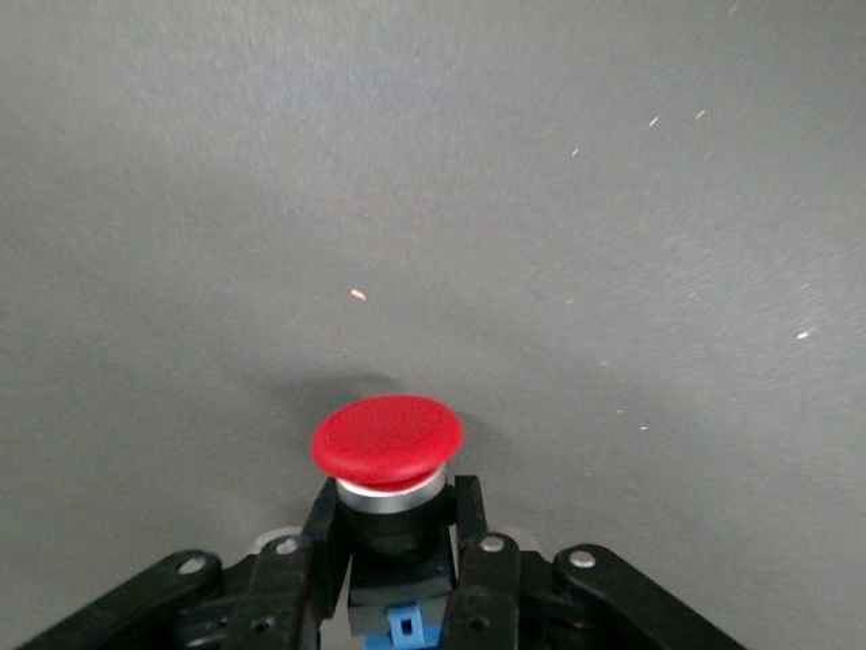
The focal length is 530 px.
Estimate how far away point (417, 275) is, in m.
0.17
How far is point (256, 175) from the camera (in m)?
0.16
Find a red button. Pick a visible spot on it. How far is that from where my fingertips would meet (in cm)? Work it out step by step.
Where the fingertips would meet: at (404, 529), depth ≈ 16.4 cm
Red button: at (383, 443), depth ≈ 13.4 cm
Ahead = object depth − fingertip depth = 13.4 − 16.4 = -3.0 cm
Right of the fingertips ≈ -0.3 cm
Down from the fingertips ≈ -3.3 cm
Total distance = √(ahead² + right² + down²) = √((-3.0)² + (-0.3)² + (-3.3)²) = 4.5 cm
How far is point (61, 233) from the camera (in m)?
0.16
